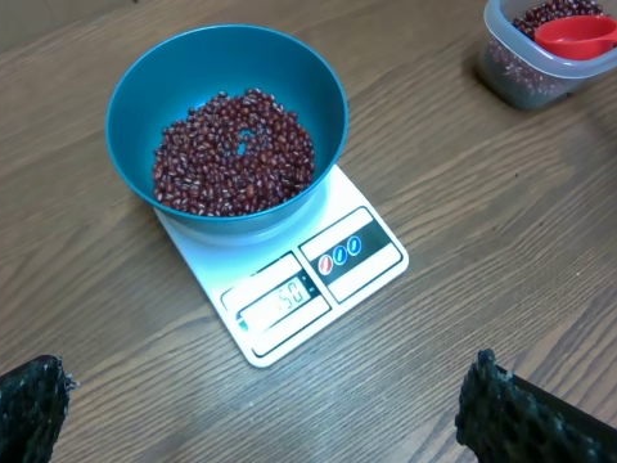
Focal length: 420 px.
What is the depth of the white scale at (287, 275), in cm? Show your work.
True span ≈ 15.3 cm
Edges: (206, 292), (362, 193)
Span in the image = √((362 - 206)² + (292 - 193)²) = 185 px
Depth = focal length × true span / span in the image = 420 × 15.3 / 185 = 34.7 cm
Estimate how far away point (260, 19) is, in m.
0.475
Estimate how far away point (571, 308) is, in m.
0.333
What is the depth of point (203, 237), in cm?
31.8
